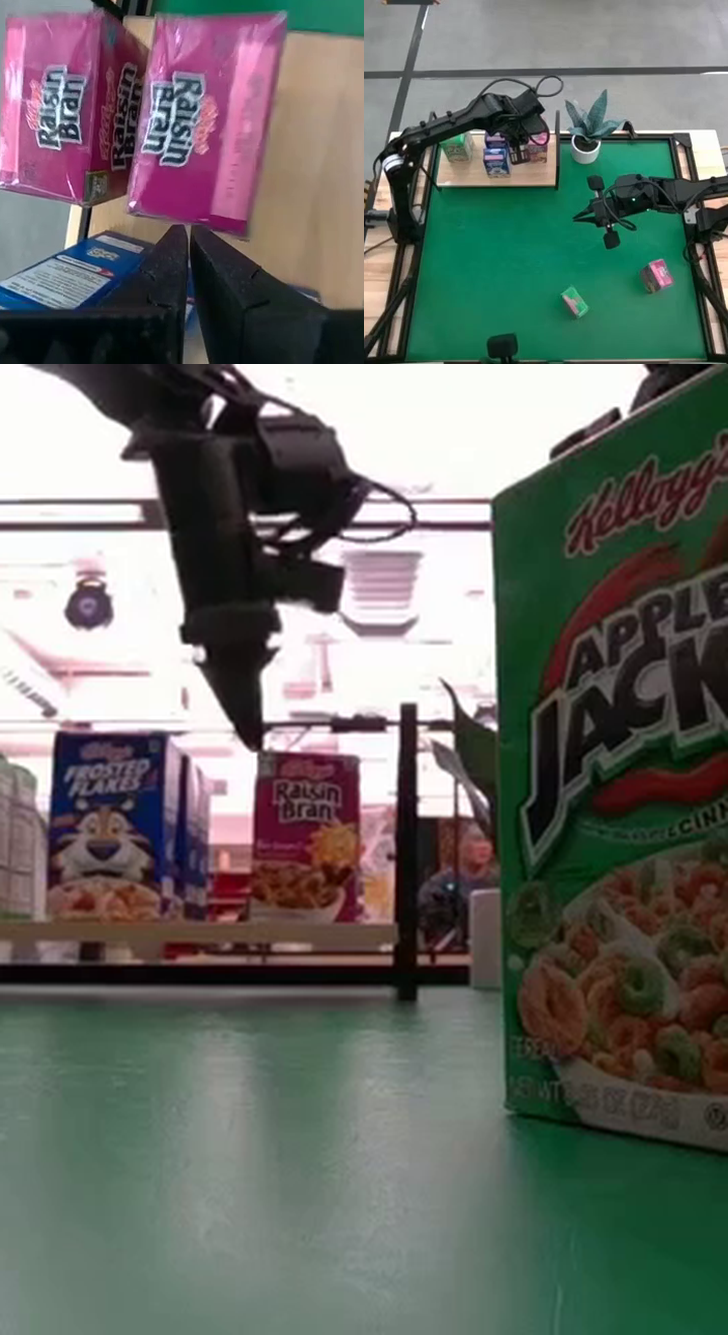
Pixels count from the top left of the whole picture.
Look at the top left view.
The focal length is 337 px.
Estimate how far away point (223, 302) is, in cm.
6.8
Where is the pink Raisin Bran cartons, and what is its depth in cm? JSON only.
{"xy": [145, 121], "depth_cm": 11.9}
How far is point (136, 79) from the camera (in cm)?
15.6
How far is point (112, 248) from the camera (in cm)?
21.9
